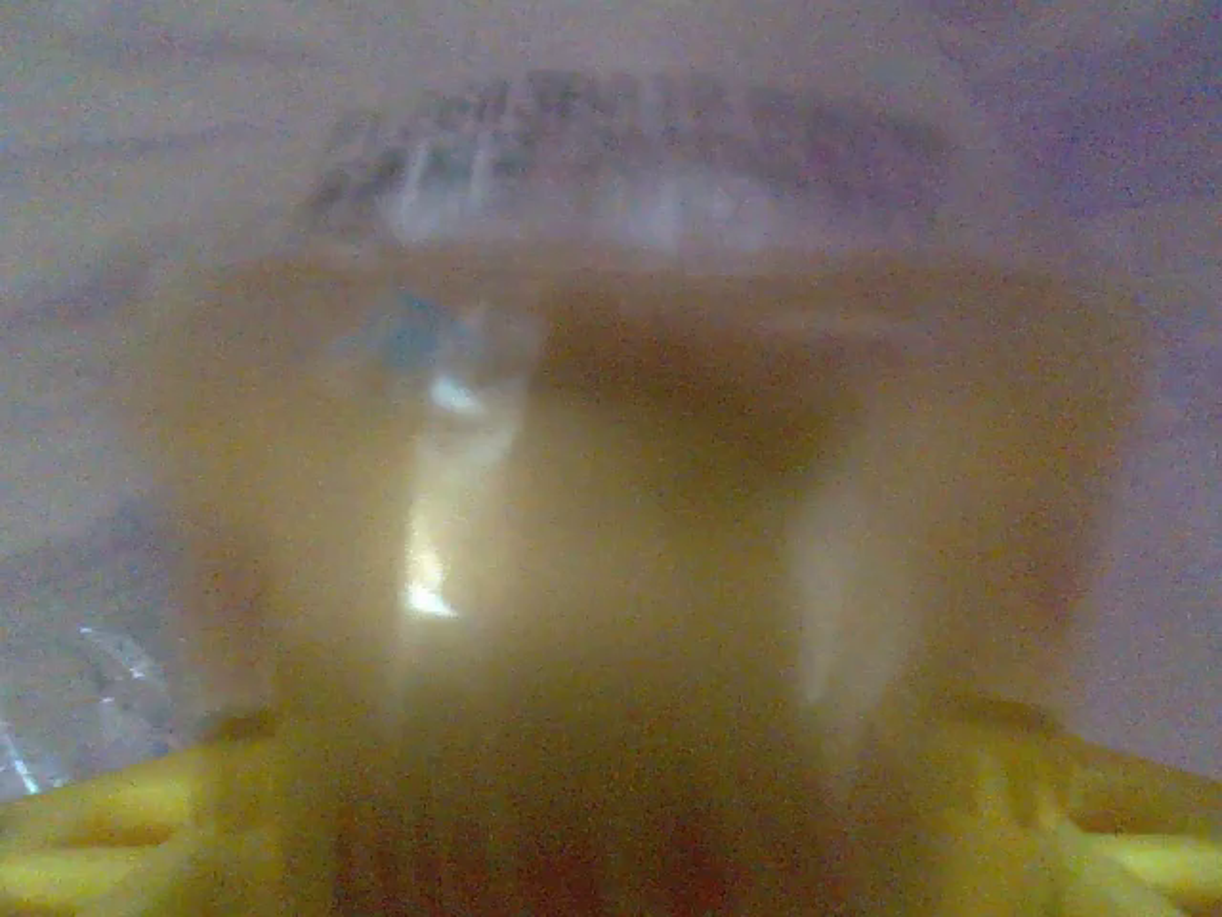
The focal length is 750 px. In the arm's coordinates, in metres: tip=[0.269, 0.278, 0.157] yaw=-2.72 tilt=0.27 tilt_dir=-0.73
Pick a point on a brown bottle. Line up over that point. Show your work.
Brown bottle: at (629, 476)
Where the gripper would land: (668, 484)
Gap right in the picture ≈ -0.003 m
Gap up in the picture ≈ 0.024 m
Picture right, in the arm's axes = (cos(yaw), sin(yaw)) = (cos(-2.72), sin(-2.72)) = (-0.912, -0.409)
Picture up, in the arm's axes = (-sin(yaw), cos(yaw)) = (0.409, -0.912)
Move = gap right * picture right + gap up * picture up = -0.003 * (-0.912, -0.409) + 0.024 * (0.409, -0.912) = (0.013, -0.021) m
Goal = tip + move = (0.269, 0.278) + (0.013, -0.021) = (0.282, 0.257) m
Length of the move = sqrt(0.013^2 + (-0.021)^2) = 0.025 m
Already lined up (within 0.02 m)? 0.025 >= 0.02, so no
